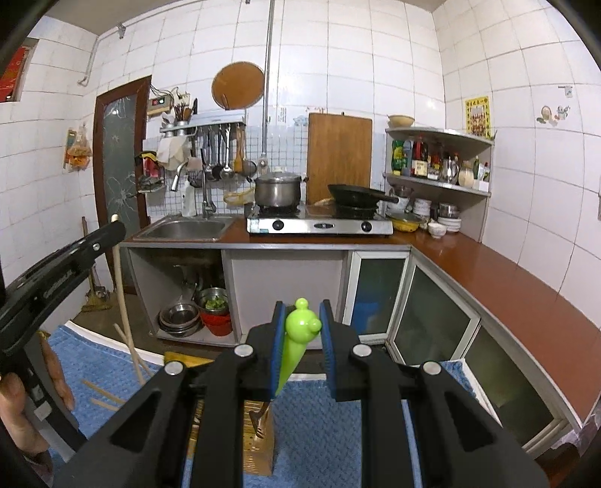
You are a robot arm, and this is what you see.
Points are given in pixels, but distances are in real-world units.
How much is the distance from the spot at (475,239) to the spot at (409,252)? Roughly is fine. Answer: around 59 centimeters
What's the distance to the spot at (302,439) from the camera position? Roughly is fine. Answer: around 26 centimeters
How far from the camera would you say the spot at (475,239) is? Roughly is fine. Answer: around 117 centimeters
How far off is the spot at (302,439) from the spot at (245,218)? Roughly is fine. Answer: around 129 centimeters
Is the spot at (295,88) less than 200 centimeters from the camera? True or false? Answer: true
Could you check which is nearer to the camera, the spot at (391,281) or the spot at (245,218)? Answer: the spot at (391,281)
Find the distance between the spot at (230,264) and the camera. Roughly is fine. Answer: around 108 centimeters
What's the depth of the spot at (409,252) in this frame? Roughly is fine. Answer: around 106 centimeters
